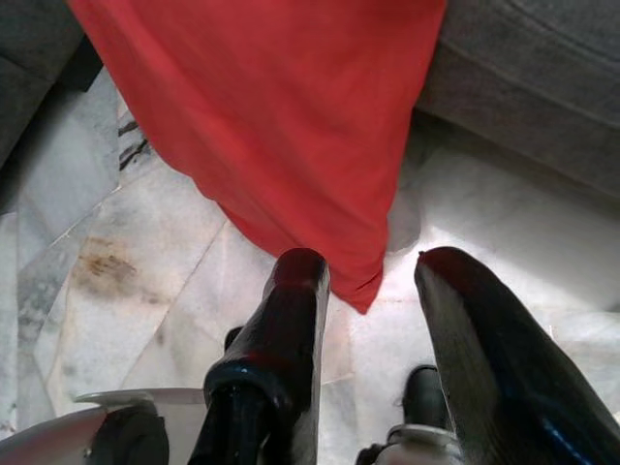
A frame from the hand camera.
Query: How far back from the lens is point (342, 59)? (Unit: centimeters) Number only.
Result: 20.5
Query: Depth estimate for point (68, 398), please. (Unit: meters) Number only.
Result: 0.778
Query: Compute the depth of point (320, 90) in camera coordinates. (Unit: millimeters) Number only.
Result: 221
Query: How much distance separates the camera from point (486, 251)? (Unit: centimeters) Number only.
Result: 61.5
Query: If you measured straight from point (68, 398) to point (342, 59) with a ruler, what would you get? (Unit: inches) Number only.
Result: 34.4
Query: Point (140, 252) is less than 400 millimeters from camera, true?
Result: no
